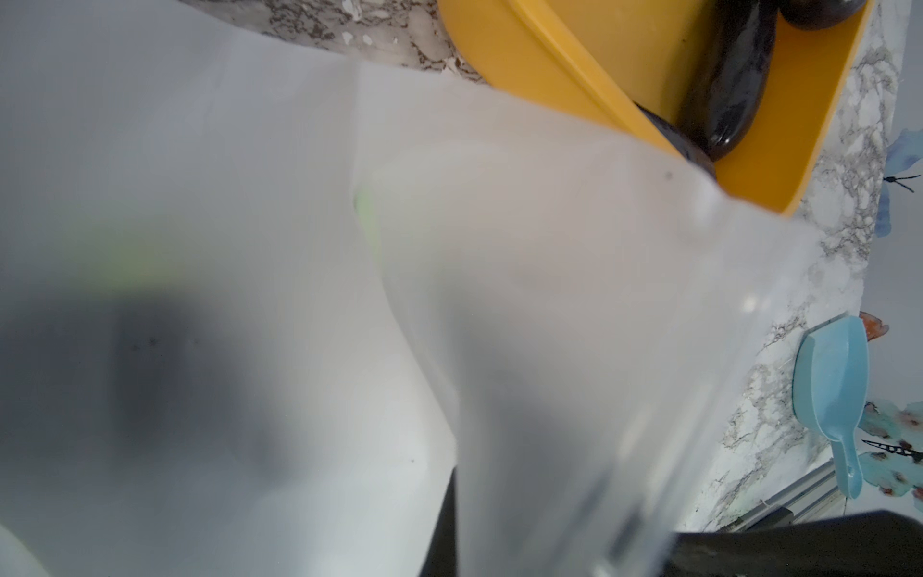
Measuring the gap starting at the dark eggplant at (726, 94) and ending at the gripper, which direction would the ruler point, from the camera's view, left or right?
left
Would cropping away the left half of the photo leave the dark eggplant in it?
yes
